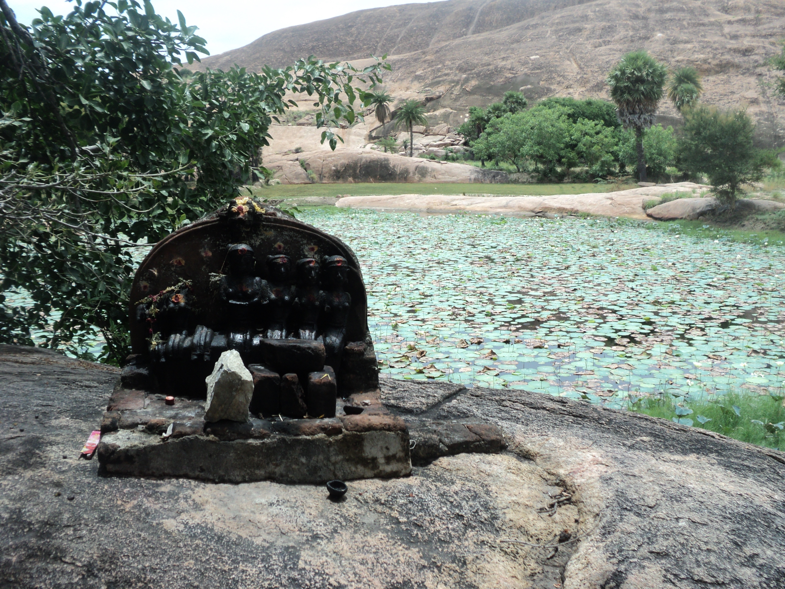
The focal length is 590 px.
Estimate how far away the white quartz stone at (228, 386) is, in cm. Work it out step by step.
Endpoints: (231, 349), (229, 419)
Actual size ≈ 27.6 cm
Size in the image = √((231 - 229)² + (419 - 349)²) = 70 px
Distance = focal length × actual size / size in the image = 590 × 27.6 / 70 = 232.6 cm
